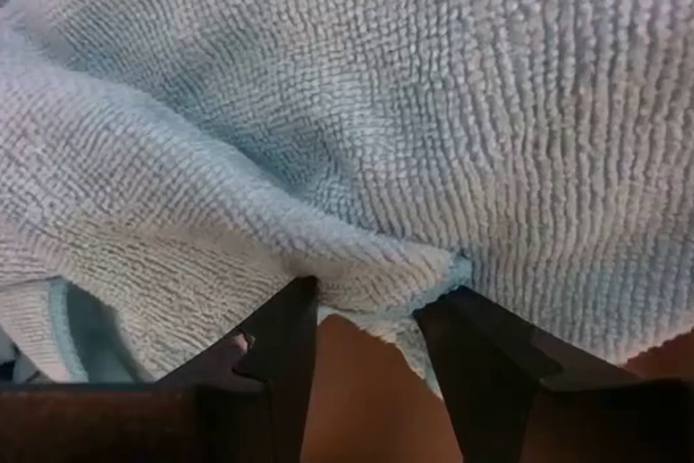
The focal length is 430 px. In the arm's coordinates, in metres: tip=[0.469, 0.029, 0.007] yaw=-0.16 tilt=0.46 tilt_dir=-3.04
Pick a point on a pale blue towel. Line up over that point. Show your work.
Pale blue towel: pixel (374, 281)
Going straight down, the gripper lands at: (376, 298)
Offset right in the picture ≈ 0.003 m
Offset up in the picture ≈ 0.013 m
Picture right, in the arm's axes = (cos(yaw), sin(yaw)) = (cos(-0.16), sin(-0.16)) = (0.987, -0.159)
Picture up, in the arm's axes = (-sin(yaw), cos(yaw)) = (0.159, 0.987)
Move = offset right · picture right + offset up · picture up = 0.003 · (0.987, -0.159) + 0.013 · (0.159, 0.987) = (0.005, 0.012) m
Target = tip + move = (0.469, 0.029) + (0.005, 0.012) = (0.474, 0.041) m
Distance to move = √(0.005² + 0.012²) = 0.013 m
Lined up already (within 0.02 m)? 0.013 < 0.02, so yes
